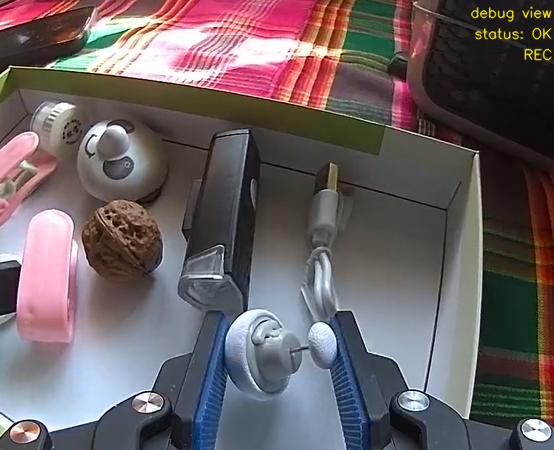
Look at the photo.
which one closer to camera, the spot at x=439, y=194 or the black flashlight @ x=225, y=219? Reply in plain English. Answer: Closer: the black flashlight @ x=225, y=219
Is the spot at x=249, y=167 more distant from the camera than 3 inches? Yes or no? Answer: yes
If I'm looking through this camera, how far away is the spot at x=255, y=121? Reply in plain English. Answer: The depth is 6.5 inches.
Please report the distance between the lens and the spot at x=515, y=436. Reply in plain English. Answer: Close to 2.5 inches.
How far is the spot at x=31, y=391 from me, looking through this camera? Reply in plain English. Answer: Maybe 4.6 inches.
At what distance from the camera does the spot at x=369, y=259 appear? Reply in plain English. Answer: The spot at x=369, y=259 sits about 6.0 inches away.
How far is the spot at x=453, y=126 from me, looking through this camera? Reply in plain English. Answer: It's 7.8 inches away.
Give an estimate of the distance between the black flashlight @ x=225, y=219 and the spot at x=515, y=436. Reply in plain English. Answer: roughly 4.0 inches
